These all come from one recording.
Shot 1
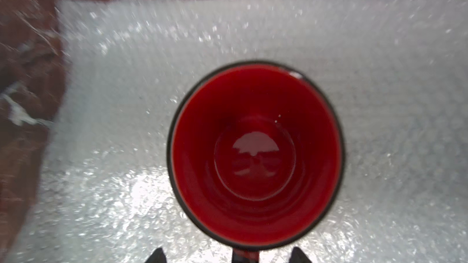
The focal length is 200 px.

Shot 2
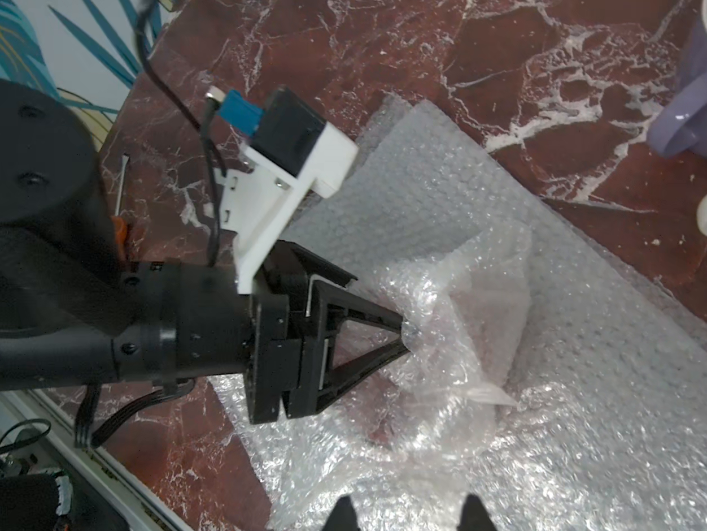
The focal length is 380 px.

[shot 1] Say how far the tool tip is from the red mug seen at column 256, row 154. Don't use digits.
Ninety-five millimetres.
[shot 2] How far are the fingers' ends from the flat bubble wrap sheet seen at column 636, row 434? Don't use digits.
Two hundred thirteen millimetres.
